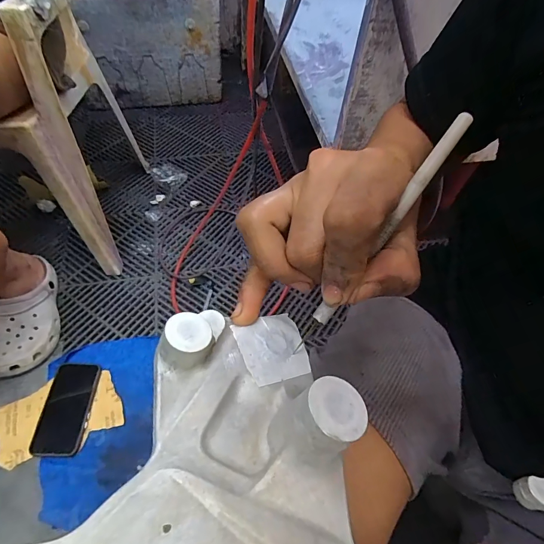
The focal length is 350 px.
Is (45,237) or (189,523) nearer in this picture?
(189,523)

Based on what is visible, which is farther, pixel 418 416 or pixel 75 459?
pixel 75 459

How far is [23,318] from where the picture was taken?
24.82 inches

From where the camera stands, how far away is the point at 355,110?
445mm

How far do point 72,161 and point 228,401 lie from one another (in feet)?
1.980

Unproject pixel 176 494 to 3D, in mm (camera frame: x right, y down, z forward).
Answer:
(-31, 73, 115)

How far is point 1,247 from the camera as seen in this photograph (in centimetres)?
46.8

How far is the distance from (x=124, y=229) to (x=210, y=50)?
0.599 meters

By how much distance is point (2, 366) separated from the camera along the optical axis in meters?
0.601

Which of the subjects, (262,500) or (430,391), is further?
(430,391)

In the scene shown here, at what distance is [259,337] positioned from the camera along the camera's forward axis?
171 mm

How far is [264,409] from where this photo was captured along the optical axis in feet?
0.503

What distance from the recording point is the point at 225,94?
3.817 ft

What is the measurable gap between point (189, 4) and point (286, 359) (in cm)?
106.8

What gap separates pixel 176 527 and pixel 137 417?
0.562 metres

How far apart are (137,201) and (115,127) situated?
0.320 metres

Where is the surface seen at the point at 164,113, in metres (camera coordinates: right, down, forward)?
(-0.343, -0.503, 1.114)

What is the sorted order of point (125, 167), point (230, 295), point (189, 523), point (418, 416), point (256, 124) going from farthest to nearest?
point (125, 167), point (230, 295), point (256, 124), point (418, 416), point (189, 523)

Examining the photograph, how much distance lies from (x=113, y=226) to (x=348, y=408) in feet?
2.766

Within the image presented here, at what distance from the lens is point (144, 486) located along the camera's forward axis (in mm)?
113

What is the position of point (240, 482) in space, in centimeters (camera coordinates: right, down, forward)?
(-1.1, 7.6, 12.6)

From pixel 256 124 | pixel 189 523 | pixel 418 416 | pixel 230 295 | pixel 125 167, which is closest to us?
pixel 189 523

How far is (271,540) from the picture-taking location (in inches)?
4.52
